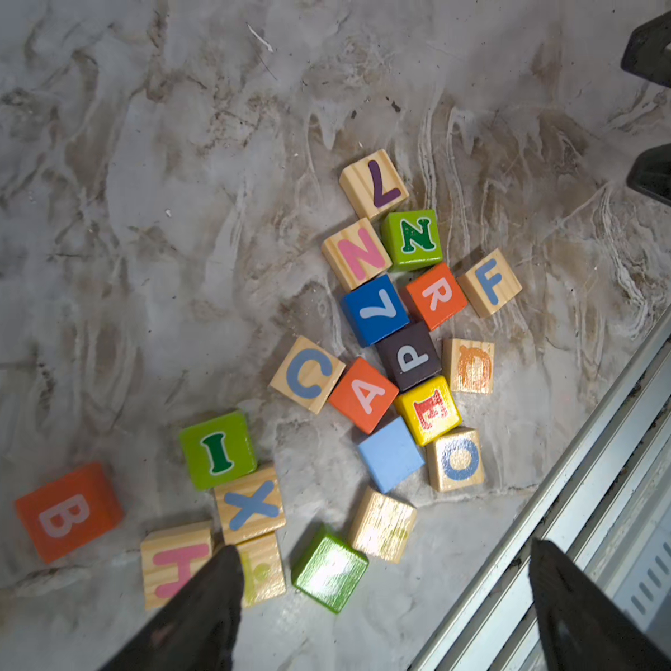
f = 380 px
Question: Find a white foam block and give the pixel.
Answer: not in this picture

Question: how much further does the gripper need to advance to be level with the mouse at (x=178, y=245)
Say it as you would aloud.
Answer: not in this picture

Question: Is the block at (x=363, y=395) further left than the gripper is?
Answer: yes

